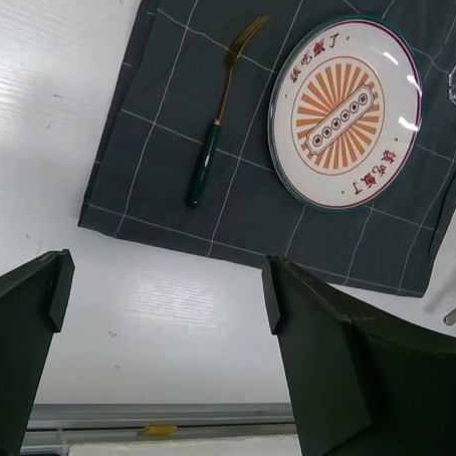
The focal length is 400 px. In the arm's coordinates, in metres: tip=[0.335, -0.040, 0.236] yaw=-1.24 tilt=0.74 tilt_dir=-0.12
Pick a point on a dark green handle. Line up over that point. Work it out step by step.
Dark green handle: pixel (204, 164)
Spot straight below the gripper: (84, 183)
Gap right in the picture: about 0.112 m
Gap up in the picture: about 0.014 m
Picture right, in the arm's axes = (cos(yaw), sin(yaw)) = (cos(-1.24), sin(-1.24)) = (0.325, -0.946)
Picture up, in the arm's axes = (-sin(yaw), cos(yaw)) = (0.946, 0.325)
Move = gap right * picture right + gap up * picture up = 0.112 * (0.325, -0.946) + 0.014 * (0.946, 0.325) = (0.050, -0.101) m
Goal = tip + move = (0.335, -0.040) + (0.050, -0.101) = (0.385, -0.141) m
Length of the move = sqrt(0.050^2 + (-0.101)^2) = 0.113 m
Lined up before moving (within 0.02 m)? 0.113 >= 0.02, so no
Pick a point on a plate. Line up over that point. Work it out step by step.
Plate: pixel (347, 94)
Spot straight below the gripper: (84, 183)
Gap right in the picture: about 0.277 m
Gap up in the picture: about 0.084 m
Picture right, in the arm's axes = (cos(yaw), sin(yaw)) = (cos(-1.24), sin(-1.24)) = (0.325, -0.946)
Picture up, in the arm's axes = (-sin(yaw), cos(yaw)) = (0.946, 0.325)
Move = gap right * picture right + gap up * picture up = 0.277 * (0.325, -0.946) + 0.084 * (0.946, 0.325) = (0.169, -0.235) m
Goal = tip + move = (0.335, -0.040) + (0.169, -0.235) = (0.504, -0.275) m
Length of the move = sqrt(0.169^2 + (-0.235)^2) = 0.289 m
Lined up before moving (within 0.02 m)? 0.289 >= 0.02, so no
